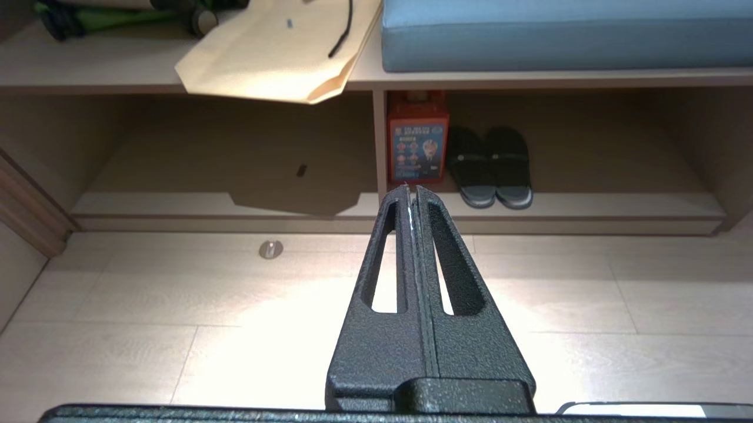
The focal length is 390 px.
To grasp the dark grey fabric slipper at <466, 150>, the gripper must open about 10 cm.
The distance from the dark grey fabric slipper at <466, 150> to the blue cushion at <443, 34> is 42 cm.
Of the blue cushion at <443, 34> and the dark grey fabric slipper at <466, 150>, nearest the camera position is the blue cushion.
